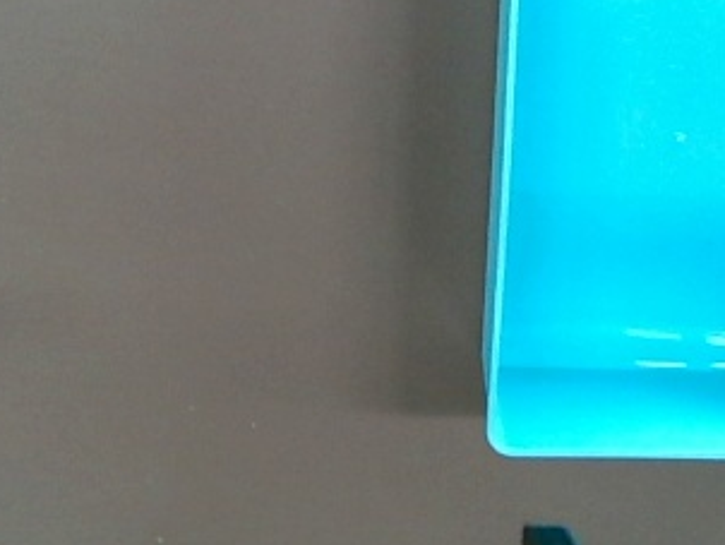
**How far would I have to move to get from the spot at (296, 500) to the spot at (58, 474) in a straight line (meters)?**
0.163 meters or so.

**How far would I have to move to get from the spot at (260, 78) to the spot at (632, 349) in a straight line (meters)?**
0.290 meters or so.

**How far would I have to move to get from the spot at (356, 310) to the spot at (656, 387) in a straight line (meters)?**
0.190 meters or so.

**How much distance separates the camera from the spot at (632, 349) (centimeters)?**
It's roughly 60.3 centimeters from the lens.

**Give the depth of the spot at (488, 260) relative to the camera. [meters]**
The depth is 0.578 meters.

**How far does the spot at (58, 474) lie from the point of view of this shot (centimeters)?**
About 63.4 centimeters from the camera.

